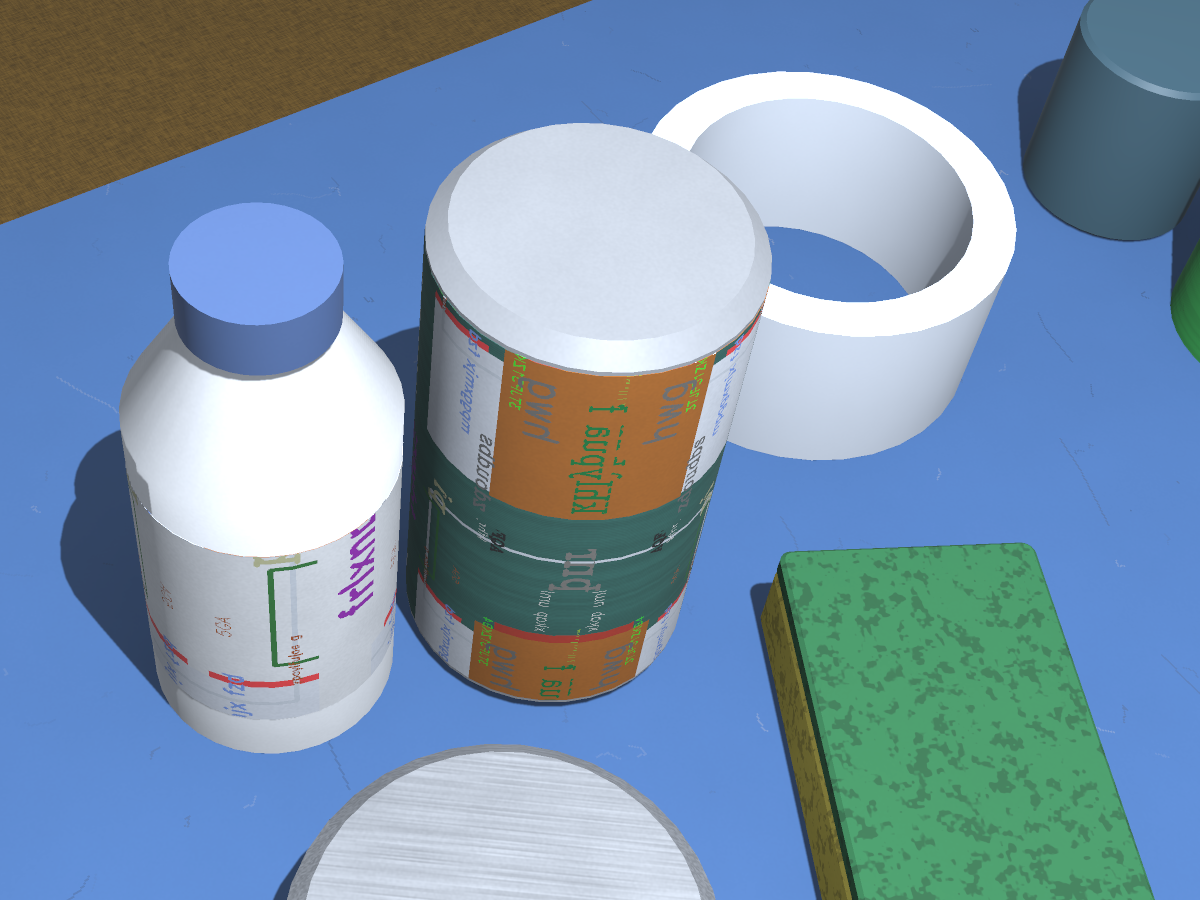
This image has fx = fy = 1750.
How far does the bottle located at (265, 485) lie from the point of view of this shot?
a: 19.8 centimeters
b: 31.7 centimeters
b
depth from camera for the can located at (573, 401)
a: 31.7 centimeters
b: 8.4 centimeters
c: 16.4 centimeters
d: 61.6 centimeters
a
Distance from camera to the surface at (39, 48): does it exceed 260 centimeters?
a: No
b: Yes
a
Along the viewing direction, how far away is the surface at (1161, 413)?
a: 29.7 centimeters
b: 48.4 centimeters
b
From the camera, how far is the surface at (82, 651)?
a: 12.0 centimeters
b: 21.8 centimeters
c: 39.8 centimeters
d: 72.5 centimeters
c
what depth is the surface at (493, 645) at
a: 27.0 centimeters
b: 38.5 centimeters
b
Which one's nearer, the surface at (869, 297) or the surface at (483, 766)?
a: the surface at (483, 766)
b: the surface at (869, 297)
a
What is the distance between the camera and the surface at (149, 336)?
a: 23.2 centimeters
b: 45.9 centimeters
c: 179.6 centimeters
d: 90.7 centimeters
b
